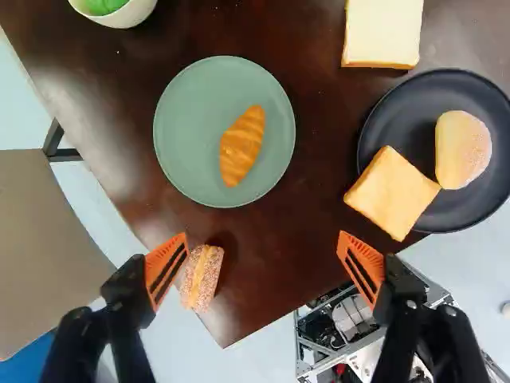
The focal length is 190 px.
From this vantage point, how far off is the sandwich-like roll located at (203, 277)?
32.8 cm
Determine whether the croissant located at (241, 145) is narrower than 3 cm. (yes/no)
no
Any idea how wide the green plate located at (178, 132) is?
25.2 cm
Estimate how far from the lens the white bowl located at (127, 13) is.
29.0 cm
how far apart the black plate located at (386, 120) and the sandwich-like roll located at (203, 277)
39.9 cm
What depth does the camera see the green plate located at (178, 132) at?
34.3 cm
